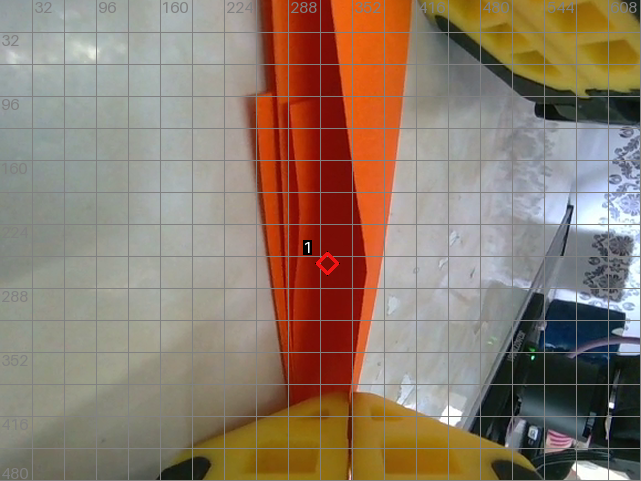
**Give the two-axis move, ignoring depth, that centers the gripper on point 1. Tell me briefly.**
0.4 cm left and 3.6 cm up.

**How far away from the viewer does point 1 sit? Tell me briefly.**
Somewhere near 8.0 cm.

